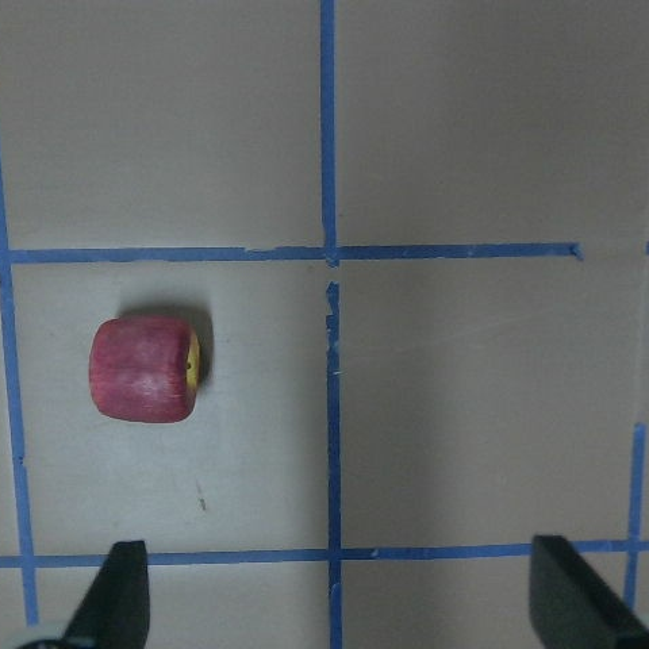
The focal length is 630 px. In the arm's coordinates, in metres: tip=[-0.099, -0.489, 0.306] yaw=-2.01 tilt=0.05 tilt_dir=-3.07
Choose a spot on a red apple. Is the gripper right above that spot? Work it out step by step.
Red apple: at (142, 354)
Where the gripper would land: (292, 341)
Error right in the image ≈ -0.100 m
Error up in the image ≈ 0.002 m
Image right, in the arm's axes = (cos(yaw), sin(yaw)) = (cos(-2.01), sin(-2.01)) = (-0.425, -0.905)
Image up, in the arm's axes = (-sin(yaw), cos(yaw)) = (0.905, -0.425)
Move = error right × image right + error up × image up = -0.100 × (-0.425, -0.905) + 0.002 × (0.905, -0.425) = (0.044, 0.090) m
Goal = tip + move = (-0.099, -0.489) + (0.044, 0.090) = (-0.055, -0.399) m
Distance to move = √(0.044² + 0.090²) = 0.100 m
Lined up (within 0.02 m)? 0.100 ≥ 0.02, so no
